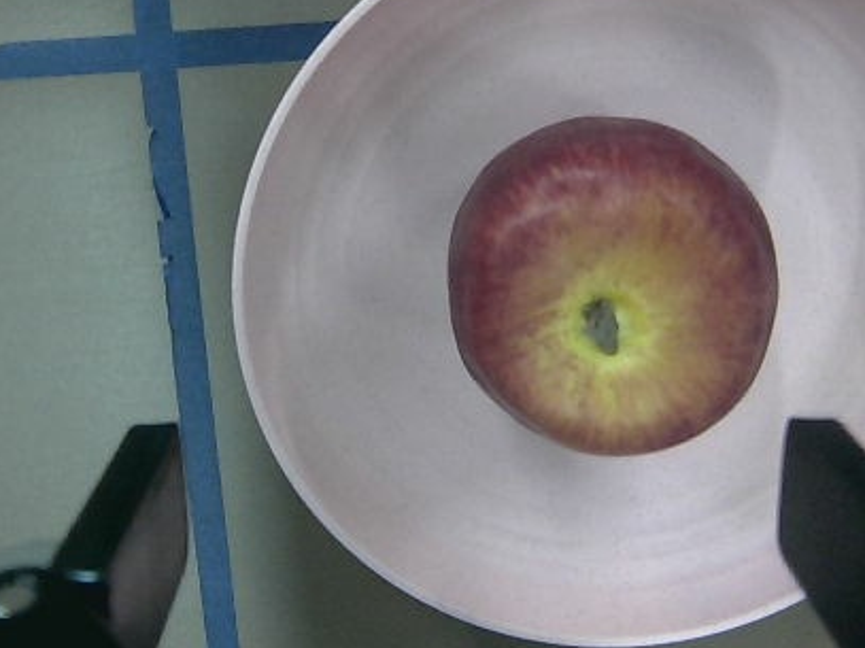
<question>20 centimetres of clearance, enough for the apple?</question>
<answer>yep</answer>
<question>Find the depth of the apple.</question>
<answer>20.3 centimetres</answer>
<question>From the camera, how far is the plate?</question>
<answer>25.2 centimetres</answer>
